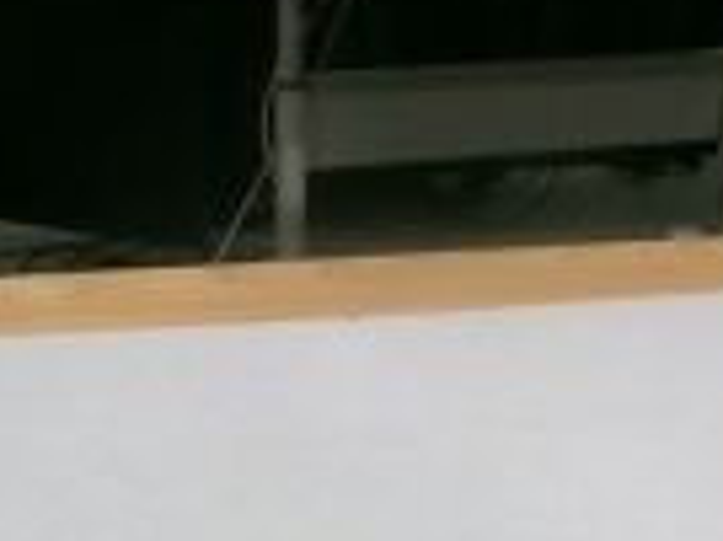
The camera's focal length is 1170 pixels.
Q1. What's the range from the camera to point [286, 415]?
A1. About 42.1 cm.

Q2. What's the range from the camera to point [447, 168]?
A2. About 259.5 cm.

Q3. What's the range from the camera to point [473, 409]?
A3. About 42.9 cm.

